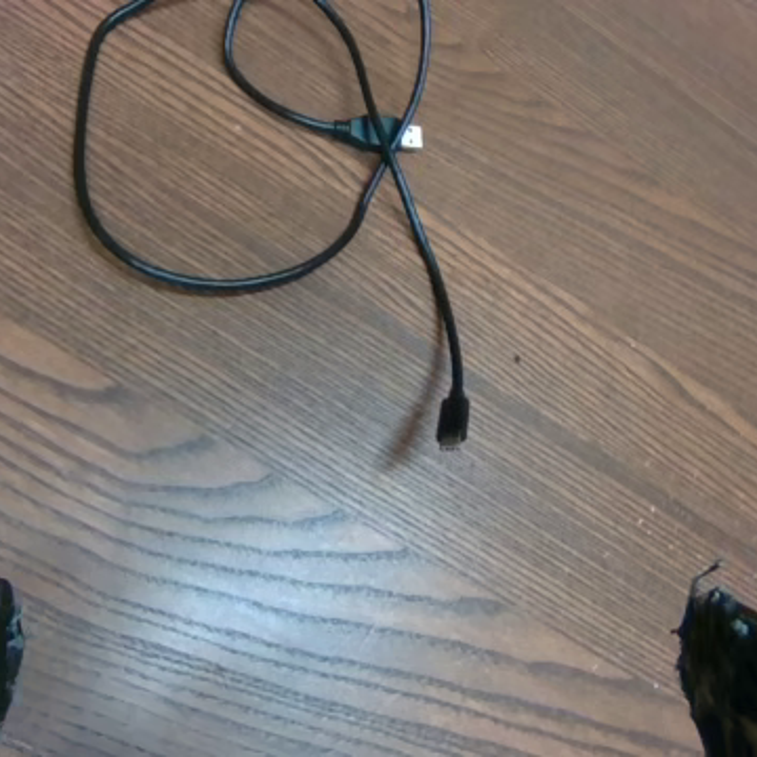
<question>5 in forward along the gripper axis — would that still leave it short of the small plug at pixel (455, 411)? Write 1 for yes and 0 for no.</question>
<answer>1</answer>
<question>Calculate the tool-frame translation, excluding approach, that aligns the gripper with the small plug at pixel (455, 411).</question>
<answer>right by 1.5 in / down by 2.5 in</answer>
